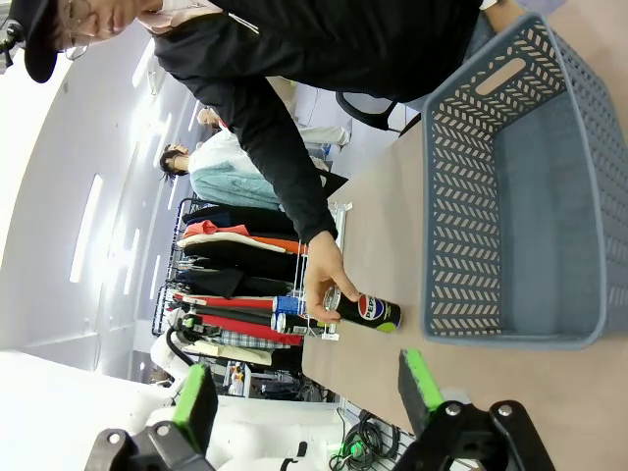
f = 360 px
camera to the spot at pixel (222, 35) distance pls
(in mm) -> 534mm
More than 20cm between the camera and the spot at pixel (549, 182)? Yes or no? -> yes
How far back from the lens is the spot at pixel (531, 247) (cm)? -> 41.3cm
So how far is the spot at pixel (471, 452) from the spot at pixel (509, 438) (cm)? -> 1.8cm
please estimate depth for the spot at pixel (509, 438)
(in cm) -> 8.4cm
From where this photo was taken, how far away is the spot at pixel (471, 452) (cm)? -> 9.6cm
